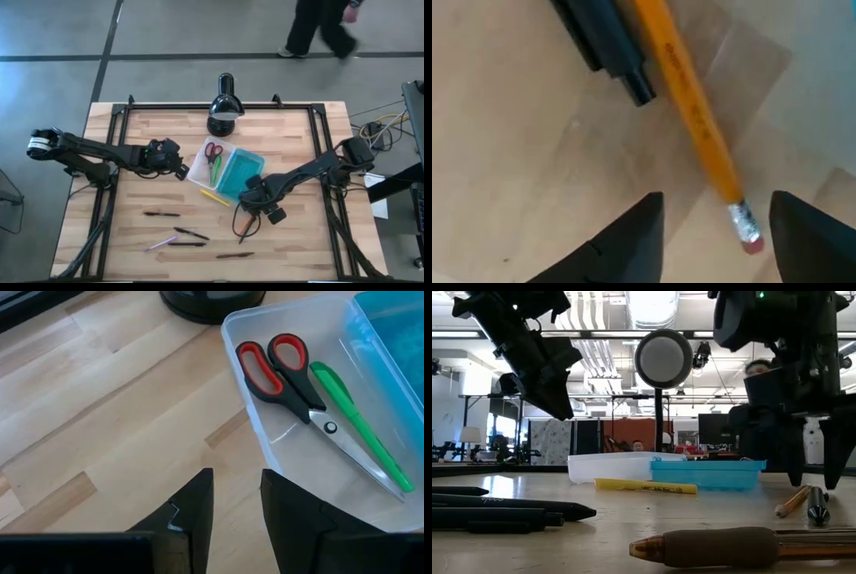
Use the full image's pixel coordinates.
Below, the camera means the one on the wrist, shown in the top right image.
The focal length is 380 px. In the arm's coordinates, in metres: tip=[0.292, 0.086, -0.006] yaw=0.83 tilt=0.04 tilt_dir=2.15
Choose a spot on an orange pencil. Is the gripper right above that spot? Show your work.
Orange pencil: at (675, 69)
Where the gripper would land: (725, 208)
Gap right in the image ≈ -0.014 m
Gap up in the image ≈ 0.041 m
Image right, in the arm's axes = (cos(yaw), sin(yaw)) = (cos(0.83), sin(0.83)) = (0.675, 0.738)
Image up, in the arm's axes = (-sin(yaw), cos(yaw)) = (-0.738, 0.675)
Move = gap right × image right + gap up × image up = -0.014 × (0.675, 0.738) + 0.041 × (-0.738, 0.675) = (-0.040, 0.017) m
New position = tip + move = (0.292, 0.086) + (-0.040, 0.017) = (0.252, 0.103) m
Distance to move = √((-0.040)² + 0.017²) = 0.043 m
Lined up (within 0.02 m)? 0.043 ≥ 0.02, so no
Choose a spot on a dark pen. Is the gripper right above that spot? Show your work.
Dark pen: at (585, 12)
Where the gripper would land: (725, 208)
Gap right in the image ≈ -0.036 m
Gap up in the image ≈ 0.055 m
Image right, in the arm's axes = (cos(yaw), sin(yaw)) = (cos(0.83), sin(0.83)) = (0.675, 0.738)
Image up, in the arm's axes = (-sin(yaw), cos(yaw)) = (-0.738, 0.675)
Move = gap right × image right + gap up × image up = -0.036 × (0.675, 0.738) + 0.055 × (-0.738, 0.675) = (-0.065, 0.011) m
New position = tip + move = (0.292, 0.086) + (-0.065, 0.011) = (0.227, 0.097) m
Distance to move = √((-0.065)² + 0.011²) = 0.066 m
Lined up (within 0.02 m)? 0.066 ≥ 0.02, so no
